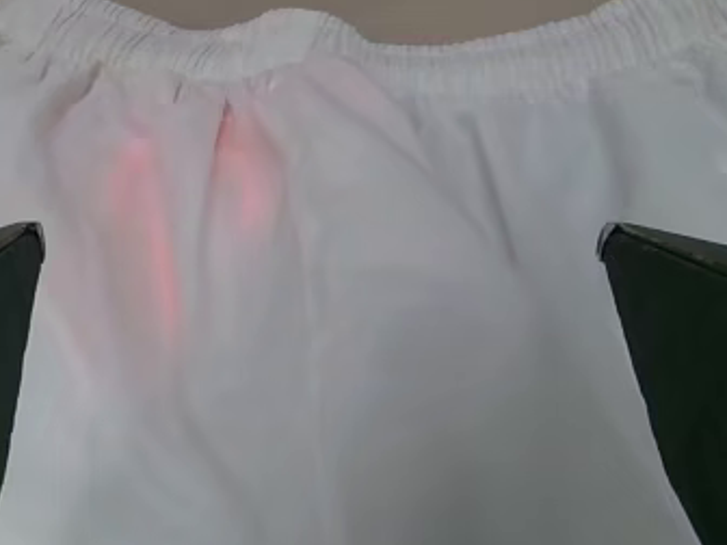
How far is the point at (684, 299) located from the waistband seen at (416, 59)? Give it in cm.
Somewhere around 16.1cm.
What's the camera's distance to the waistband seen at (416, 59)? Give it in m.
That's 0.241m.
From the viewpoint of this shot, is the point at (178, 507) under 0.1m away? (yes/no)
No.
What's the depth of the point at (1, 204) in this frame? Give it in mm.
The point at (1, 204) sits about 219mm away.
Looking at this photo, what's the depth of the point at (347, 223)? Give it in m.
0.208m or so.
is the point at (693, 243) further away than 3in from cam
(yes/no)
Yes.
